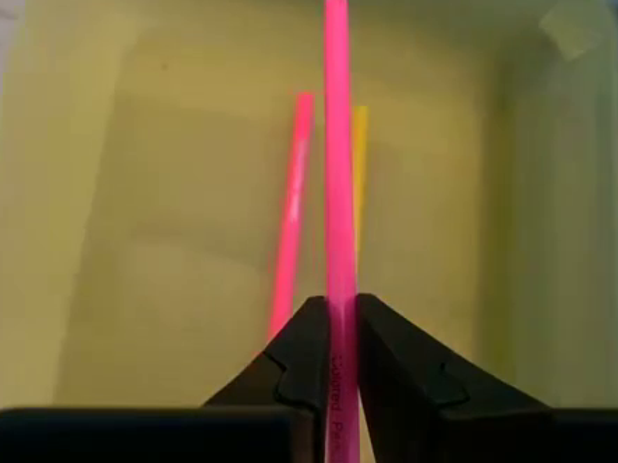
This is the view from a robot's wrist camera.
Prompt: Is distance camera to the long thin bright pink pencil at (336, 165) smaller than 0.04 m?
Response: no

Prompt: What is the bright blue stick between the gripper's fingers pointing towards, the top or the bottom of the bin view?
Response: The stick there is pink, not blue

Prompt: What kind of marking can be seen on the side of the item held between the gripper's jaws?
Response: Small dark printed lettering

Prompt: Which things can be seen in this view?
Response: Two pink sticks, a yellow stick, a bin, black gripper jaws

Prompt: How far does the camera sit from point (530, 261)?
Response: 0.191 m

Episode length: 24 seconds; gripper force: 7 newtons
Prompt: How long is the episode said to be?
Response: The episode is 24 seconds long.

